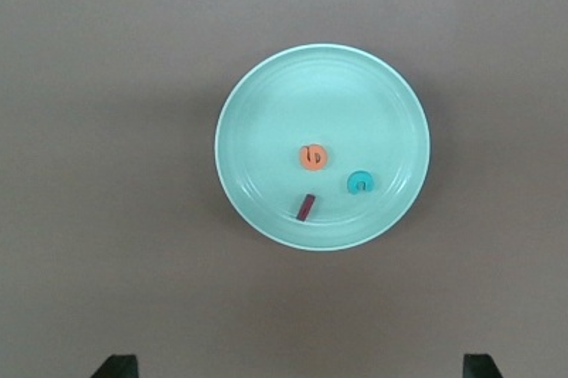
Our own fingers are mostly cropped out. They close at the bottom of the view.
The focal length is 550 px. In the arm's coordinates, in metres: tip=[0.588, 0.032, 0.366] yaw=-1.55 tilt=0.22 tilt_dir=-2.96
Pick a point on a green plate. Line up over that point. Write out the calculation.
Green plate: at (334, 96)
Where the gripper would land: (311, 106)
Gap right in the image ≈ 0.022 m
Gap up in the image ≈ 0.009 m
Image right, in the arm's axes = (cos(yaw), sin(yaw)) = (cos(-1.55), sin(-1.55)) = (0.021, -1.000)
Image up, in the arm's axes = (-sin(yaw), cos(yaw)) = (1.000, 0.021)
Move = gap right × image right + gap up × image up = 0.022 × (0.021, -1.000) + 0.009 × (1.000, 0.021) = (0.009, -0.022) m
New position = tip + move = (0.588, 0.032) + (0.009, -0.022) = (0.597, 0.010) m
Length of the move = √(0.009² + (-0.022)²) = 0.024 m
Lined up before the move (within 0.02 m)? 0.024 ≥ 0.02, so no
